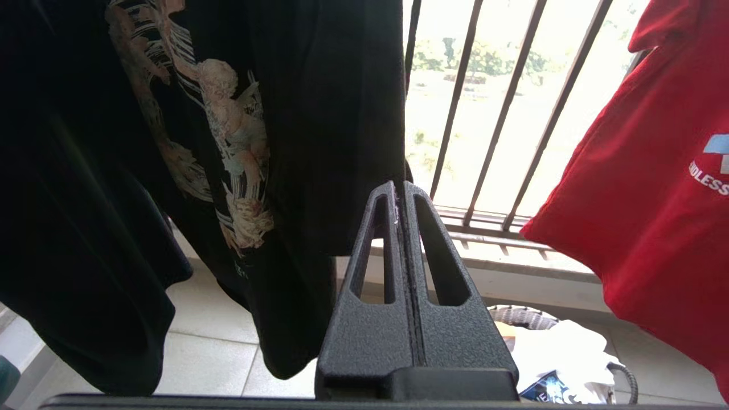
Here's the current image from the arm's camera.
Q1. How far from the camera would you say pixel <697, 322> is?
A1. about 475 mm

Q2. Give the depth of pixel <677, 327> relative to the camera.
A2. about 494 mm

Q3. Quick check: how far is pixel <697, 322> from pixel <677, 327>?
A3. about 24 mm

